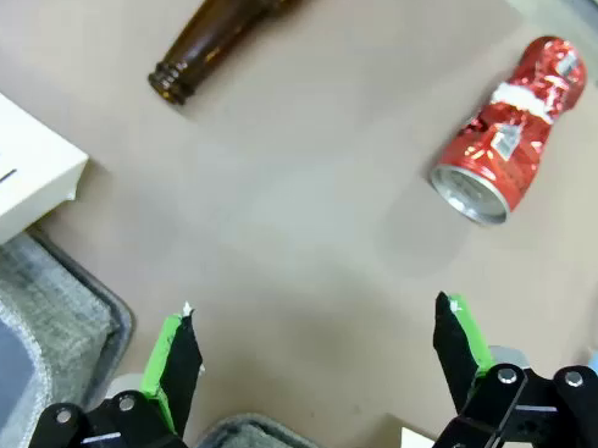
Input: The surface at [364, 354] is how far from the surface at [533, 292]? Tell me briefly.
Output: Just about 12.5 cm.
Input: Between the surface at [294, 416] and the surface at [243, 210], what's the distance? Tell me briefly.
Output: Approximately 12.5 cm.
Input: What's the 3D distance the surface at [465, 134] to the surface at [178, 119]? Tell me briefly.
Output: Somewhere around 16.7 cm.
